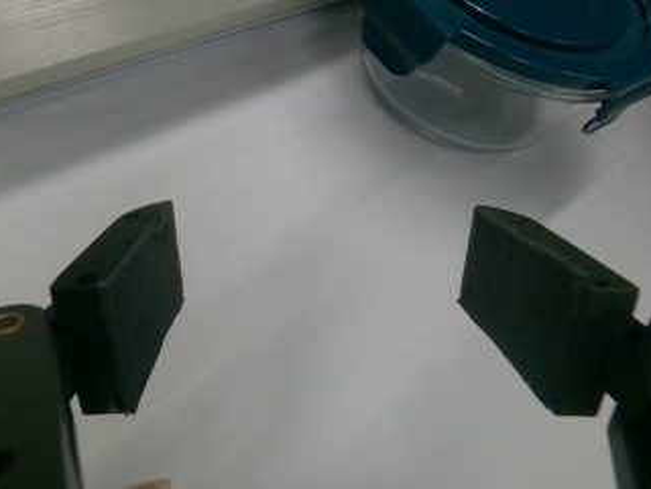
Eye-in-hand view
Comparing the spot at (548, 347) and the spot at (283, 357), the smaller distance from the camera belongs to the spot at (548, 347).
The spot at (344, 145) is at a depth of 22.6 centimeters.
The camera is separated from the spot at (135, 320) by 7.9 centimeters.
The camera depth at the spot at (538, 314) is 8.6 centimeters.
The distance from the camera to the spot at (570, 451) comes out to 17.6 centimeters.
The camera sees the spot at (562, 306) at a depth of 8.0 centimeters.
